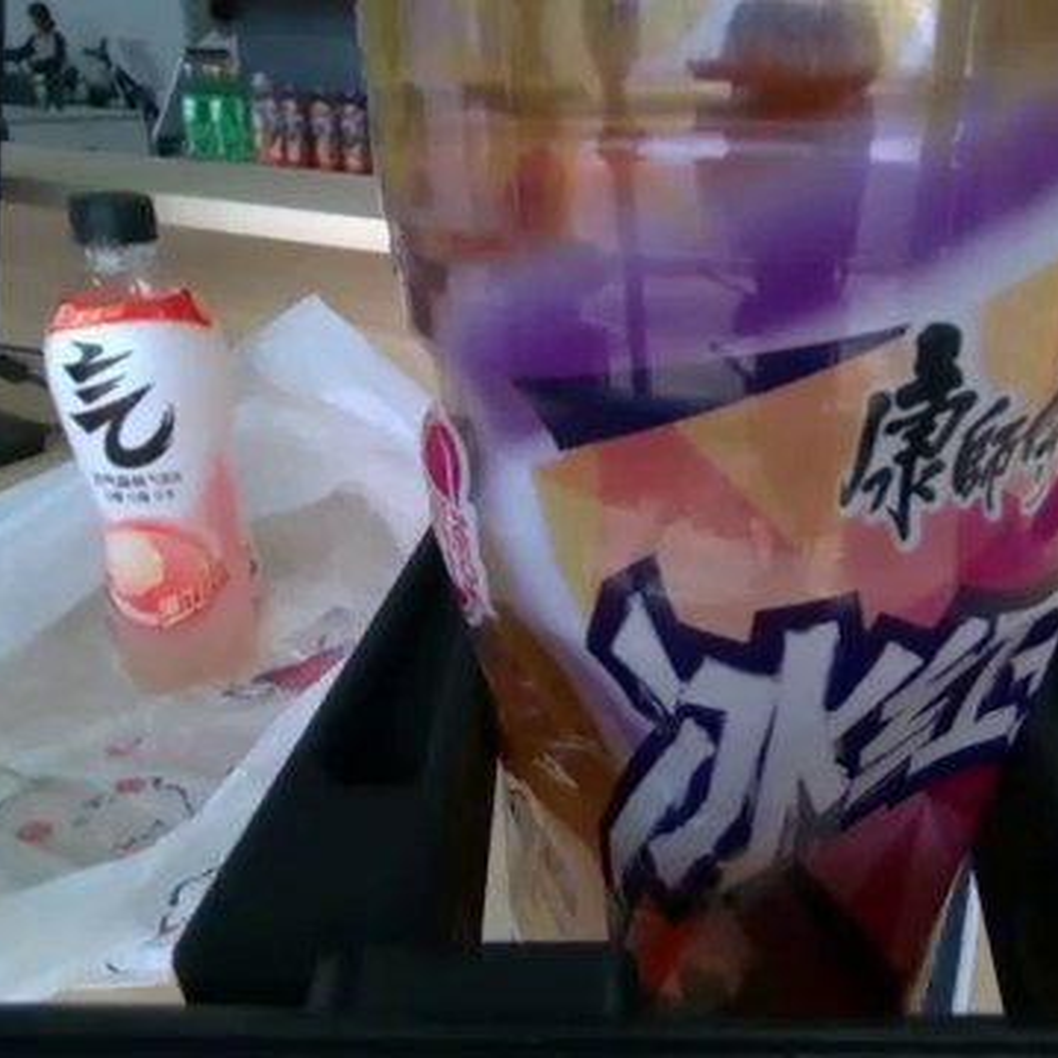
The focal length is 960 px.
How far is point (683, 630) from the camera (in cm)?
7.1
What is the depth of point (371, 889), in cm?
6.8
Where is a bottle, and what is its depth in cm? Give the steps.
Position in the image: (136, 357)
Edge pixels: (93, 194), (220, 680)
Span in the image = √((220 − 93)² + (680 − 194)²) = 502 px
Physical span ≈ 19.9 cm
Distance = focal length × physical span / span in the image = 960 × 19.9 / 502 = 38.1 cm
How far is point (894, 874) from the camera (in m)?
0.09
